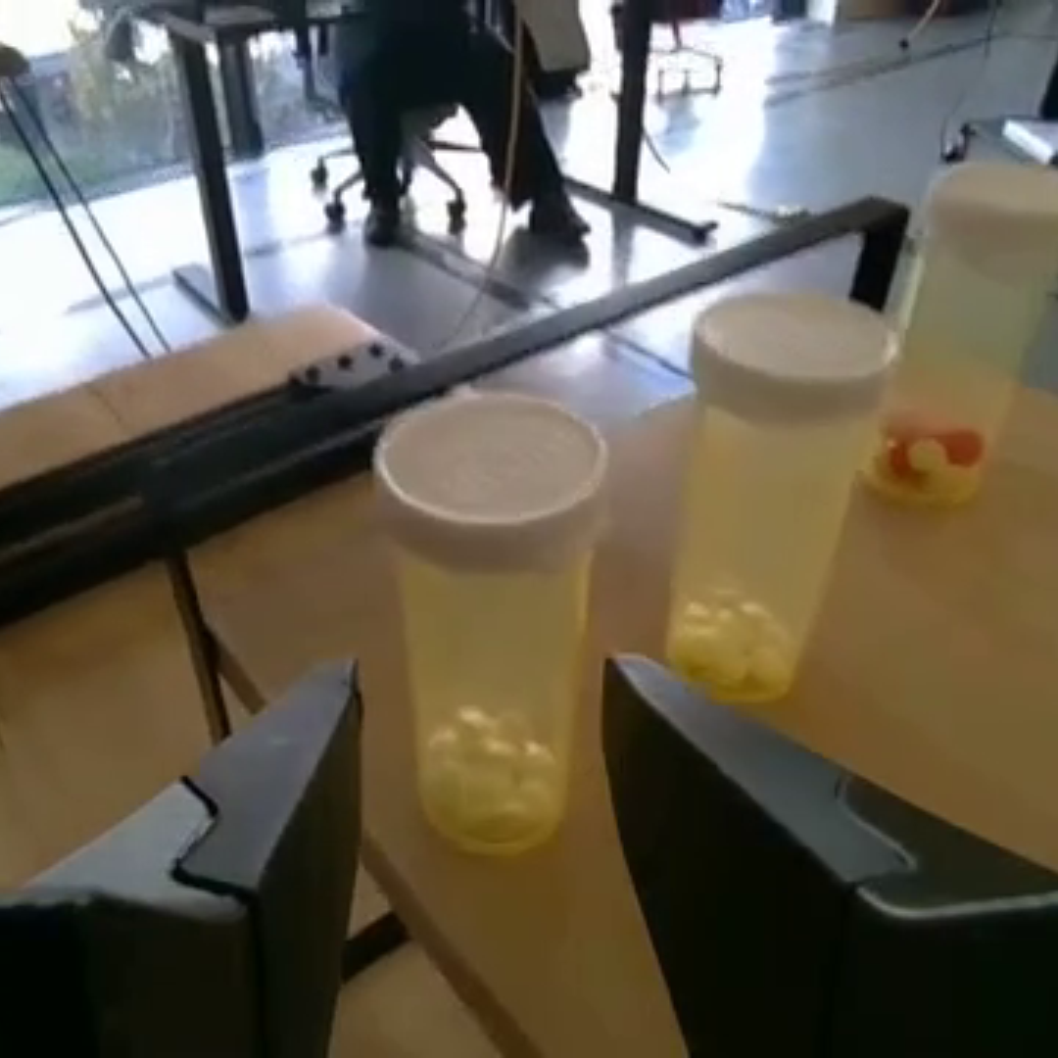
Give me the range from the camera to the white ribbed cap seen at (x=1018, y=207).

0.159 m

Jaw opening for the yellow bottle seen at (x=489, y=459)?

0.024 m

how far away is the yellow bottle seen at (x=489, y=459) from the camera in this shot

0.111 m

